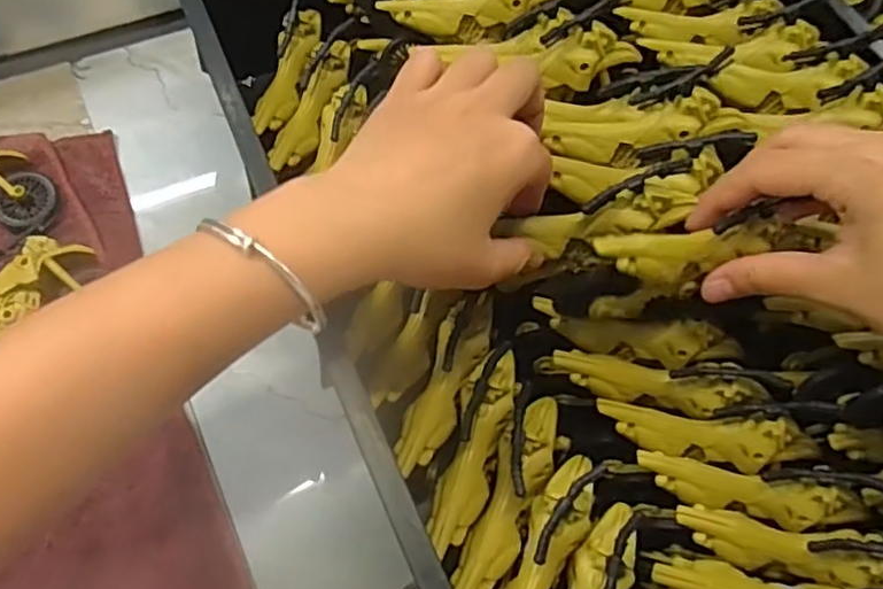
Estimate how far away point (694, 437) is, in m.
0.325
